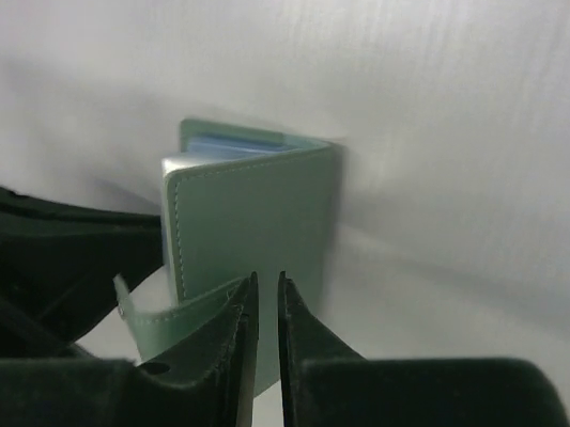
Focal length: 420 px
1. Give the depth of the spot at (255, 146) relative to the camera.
In camera coordinates, the spot at (255, 146) has a depth of 0.193 m.
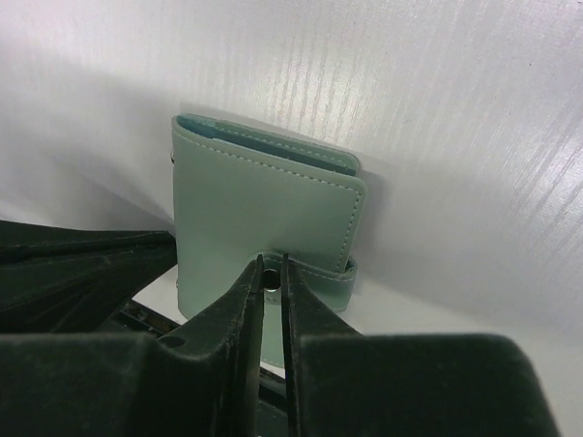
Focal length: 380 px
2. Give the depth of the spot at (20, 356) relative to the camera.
In camera coordinates, the spot at (20, 356) has a depth of 0.033 m.
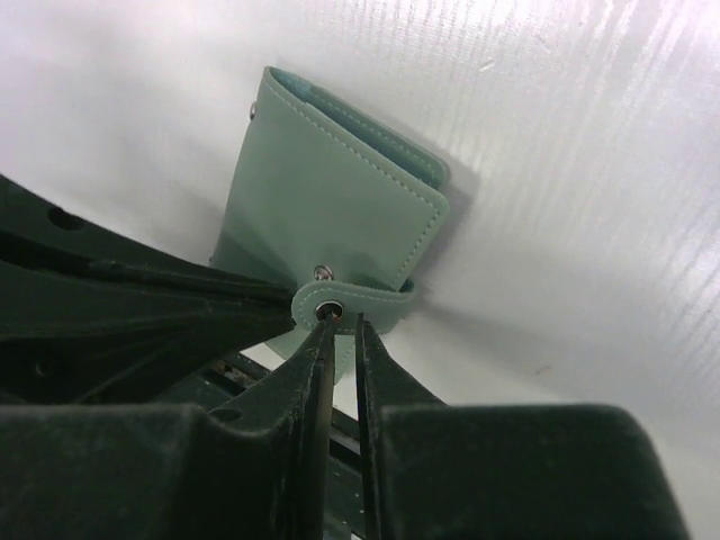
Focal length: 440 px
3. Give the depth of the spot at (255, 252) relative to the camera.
In camera coordinates, the spot at (255, 252) has a depth of 0.173 m.
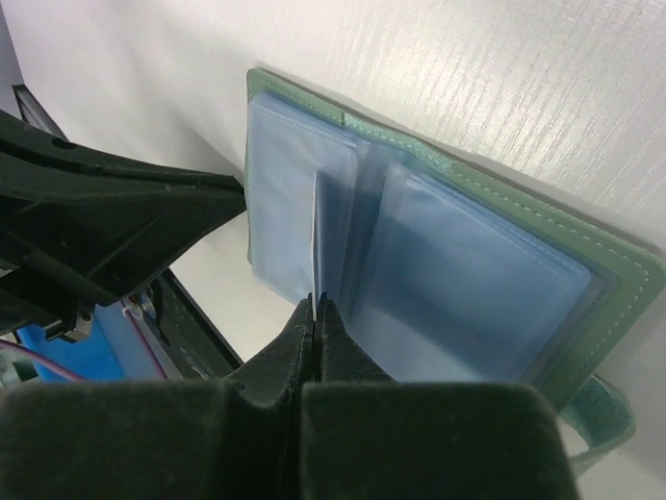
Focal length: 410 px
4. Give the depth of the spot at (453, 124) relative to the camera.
In camera coordinates, the spot at (453, 124) has a depth of 0.118 m.
